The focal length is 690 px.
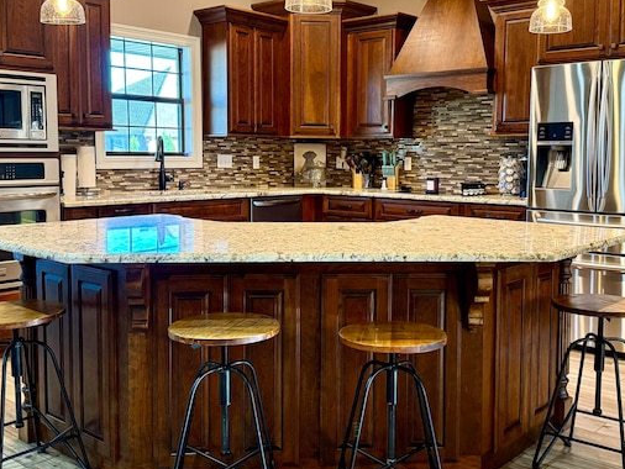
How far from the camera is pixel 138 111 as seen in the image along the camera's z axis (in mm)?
5710

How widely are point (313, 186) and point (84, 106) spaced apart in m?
2.43

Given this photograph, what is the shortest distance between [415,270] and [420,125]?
12.2 feet

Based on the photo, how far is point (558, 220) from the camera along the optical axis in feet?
14.7

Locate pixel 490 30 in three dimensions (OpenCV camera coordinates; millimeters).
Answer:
(1390, -1591, 5319)

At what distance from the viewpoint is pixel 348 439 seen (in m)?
2.69

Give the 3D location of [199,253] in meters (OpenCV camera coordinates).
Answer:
(-0.36, 0.06, 2.25)

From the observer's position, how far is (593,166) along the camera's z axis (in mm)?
4306

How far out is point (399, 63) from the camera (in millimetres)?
5677

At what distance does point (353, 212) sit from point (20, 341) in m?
3.51

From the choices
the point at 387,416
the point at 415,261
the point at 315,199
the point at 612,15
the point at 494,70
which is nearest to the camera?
the point at 415,261

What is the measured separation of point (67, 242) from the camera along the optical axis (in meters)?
2.49

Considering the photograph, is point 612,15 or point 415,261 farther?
point 612,15

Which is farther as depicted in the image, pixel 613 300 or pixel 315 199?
pixel 315 199

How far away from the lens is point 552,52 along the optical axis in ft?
15.0

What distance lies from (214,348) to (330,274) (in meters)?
0.52

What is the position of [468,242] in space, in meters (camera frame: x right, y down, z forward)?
(0.57, 0.03, 2.52)

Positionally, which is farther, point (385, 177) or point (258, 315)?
point (385, 177)

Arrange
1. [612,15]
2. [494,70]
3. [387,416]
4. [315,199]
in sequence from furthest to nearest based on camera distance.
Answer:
[315,199] → [494,70] → [612,15] → [387,416]

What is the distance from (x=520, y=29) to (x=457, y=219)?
221 cm

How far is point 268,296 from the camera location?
8.52ft

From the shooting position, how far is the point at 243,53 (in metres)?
5.83

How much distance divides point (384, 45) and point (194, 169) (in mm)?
1954
